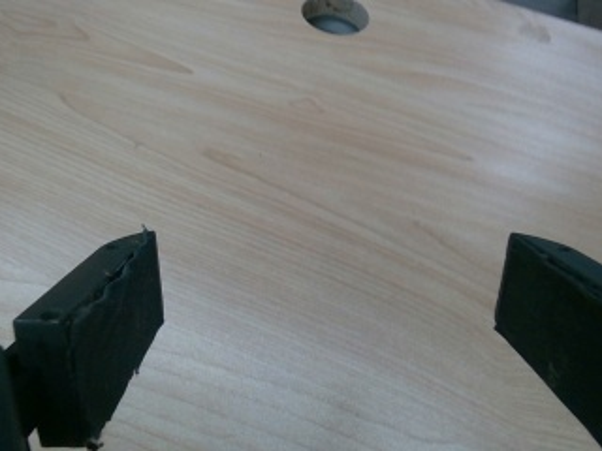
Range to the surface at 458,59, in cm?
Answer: around 28.3 cm
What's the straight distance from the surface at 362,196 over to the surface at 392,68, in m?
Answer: around 0.107 m
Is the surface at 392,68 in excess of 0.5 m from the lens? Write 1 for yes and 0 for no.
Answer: 0
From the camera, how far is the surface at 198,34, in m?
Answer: around 0.267 m
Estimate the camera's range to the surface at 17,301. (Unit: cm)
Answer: around 16.9 cm
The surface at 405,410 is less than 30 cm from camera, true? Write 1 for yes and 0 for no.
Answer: 1
